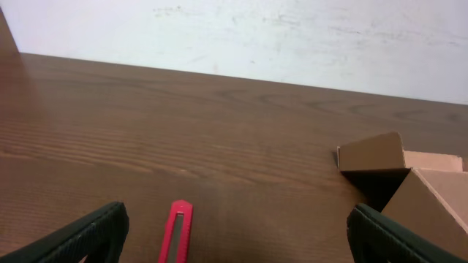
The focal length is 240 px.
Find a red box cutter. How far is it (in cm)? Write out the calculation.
Pixel: (174, 248)
Edge pixels: (165, 230), (189, 235)
Apparent size = √((189 - 165)² + (235 - 230)²) = 25 px
True size ≈ 2.6 cm
Distance from the camera = focal length × true size / apparent size = 240 × 2.6 / 25 = 25.0 cm
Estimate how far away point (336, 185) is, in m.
0.328
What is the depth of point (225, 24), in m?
0.515
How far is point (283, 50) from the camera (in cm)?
53.9
